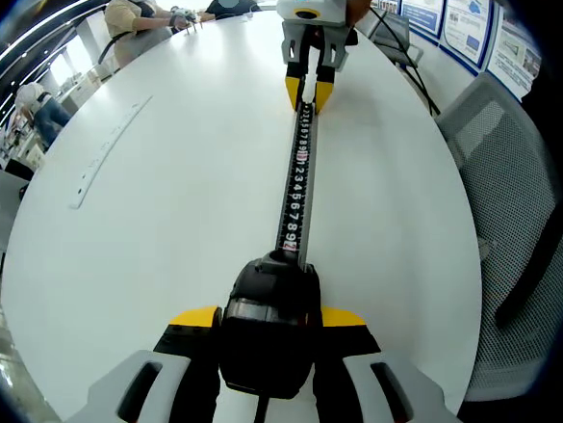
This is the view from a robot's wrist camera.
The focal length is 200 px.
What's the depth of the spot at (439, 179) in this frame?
8.2 inches.
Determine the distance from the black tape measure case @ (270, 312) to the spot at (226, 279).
4.3 inches.
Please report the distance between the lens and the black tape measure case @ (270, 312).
2.7 inches.
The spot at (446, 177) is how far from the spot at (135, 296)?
15.9 inches.
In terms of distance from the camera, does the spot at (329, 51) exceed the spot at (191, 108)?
No.
